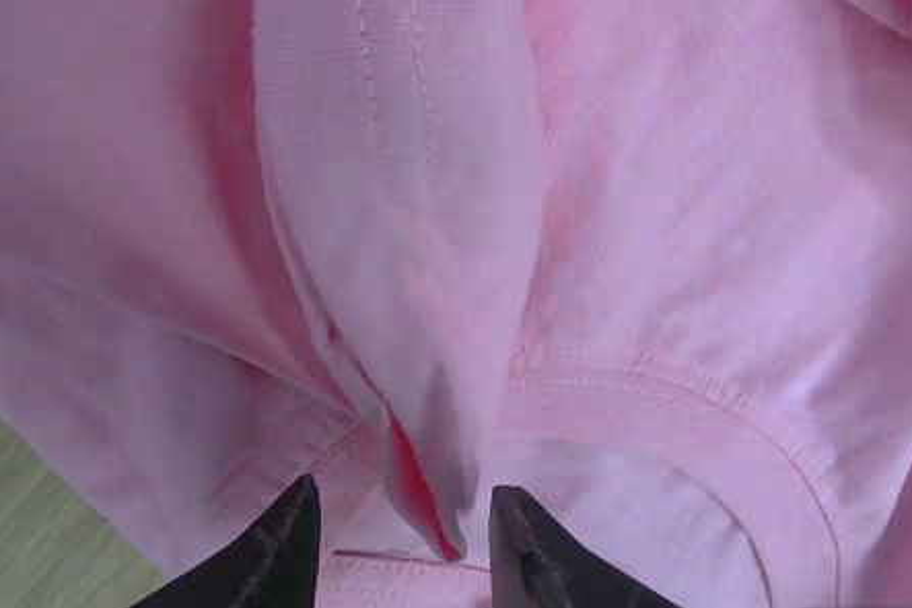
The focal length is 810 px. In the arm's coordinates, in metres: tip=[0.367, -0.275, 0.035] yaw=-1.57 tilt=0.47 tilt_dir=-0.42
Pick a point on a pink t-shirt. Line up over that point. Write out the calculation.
Pink t-shirt: at (657, 213)
Spot straight below the gripper: (409, 497)
Error right in the image ≈ 0.052 m
Error up in the image ≈ 0.047 m
Image right, in the arm's axes = (cos(yaw), sin(yaw)) = (cos(-1.57), sin(-1.57)) = (0.001, -1.000)
Image up, in the arm's axes = (-sin(yaw), cos(yaw)) = (1.000, 0.001)
Move = error right × image right + error up × image up = 0.052 × (0.001, -1.000) + 0.047 × (1.000, 0.001) = (0.047, -0.052) m
Goal = tip + move = (0.367, -0.275) + (0.047, -0.052) = (0.414, -0.327) m
Distance to move = √(0.047² + (-0.052)²) = 0.070 m
Lined up already (within 0.02 m)? 0.070 ≥ 0.02, so no
